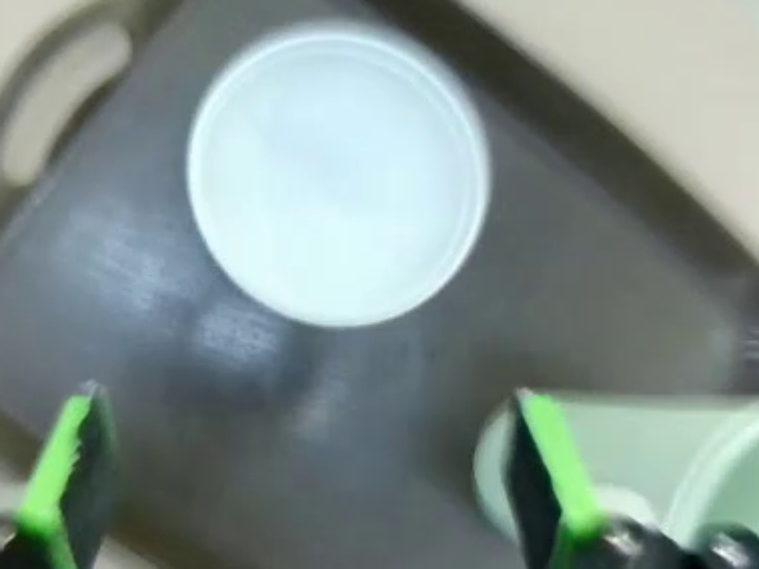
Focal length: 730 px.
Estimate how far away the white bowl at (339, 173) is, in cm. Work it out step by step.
Real size: about 11.6 cm
Opposite edges: (187, 174), (489, 174)
Apparent size = 489 - 187 = 302 px
Distance from the camera = focal length * real size / apparent size = 730 * 11.6 / 302 = 28.0 cm
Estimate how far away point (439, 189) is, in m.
0.294
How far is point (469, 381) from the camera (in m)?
0.322
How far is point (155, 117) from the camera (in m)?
0.314
